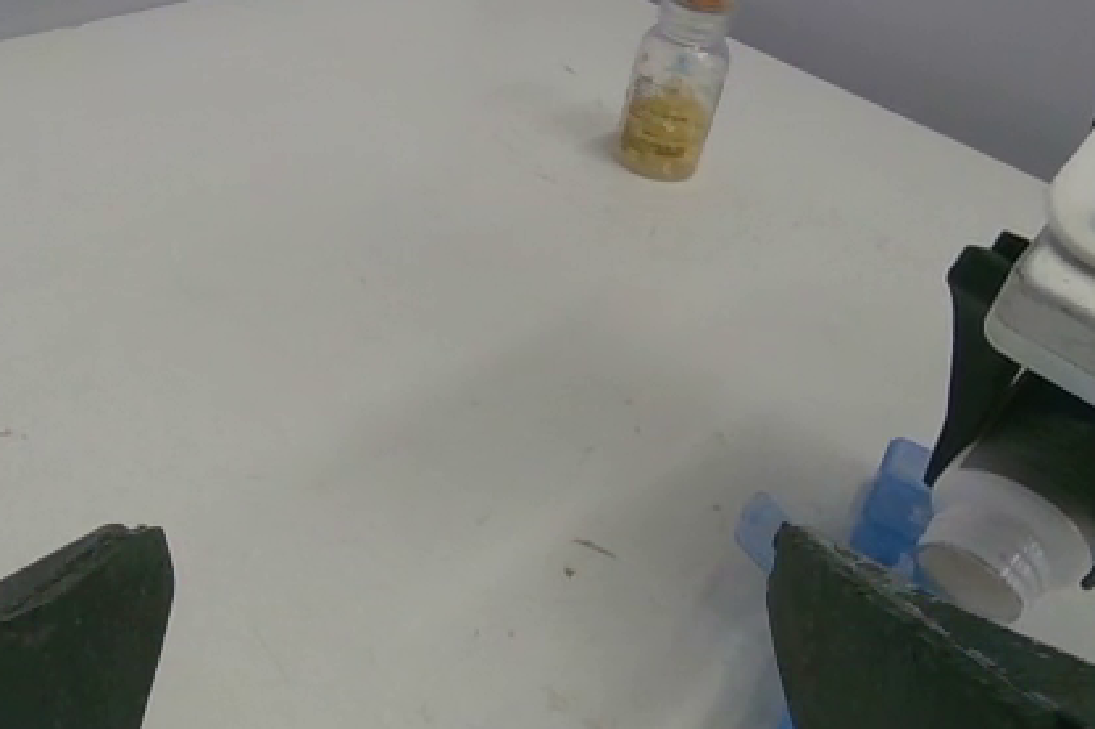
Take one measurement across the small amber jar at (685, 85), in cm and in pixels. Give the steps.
Physical size ≈ 4.9 cm
Endpoints: (633, 73), (720, 94)
Apparent size = √((720 − 633)² + (94 − 73)²) = 89 px
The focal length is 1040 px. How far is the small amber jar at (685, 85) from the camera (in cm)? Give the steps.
Distance = focal length × physical size ÷ apparent size = 1040 × 4.9 ÷ 89 = 57.3 cm
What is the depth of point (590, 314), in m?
0.479
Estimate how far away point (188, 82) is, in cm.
59.1
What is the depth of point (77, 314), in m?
0.426
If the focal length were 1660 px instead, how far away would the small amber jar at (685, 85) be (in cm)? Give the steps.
Distance = focal length × physical size ÷ apparent size = 1660 × 4.9 ÷ 89 = 91.4 cm
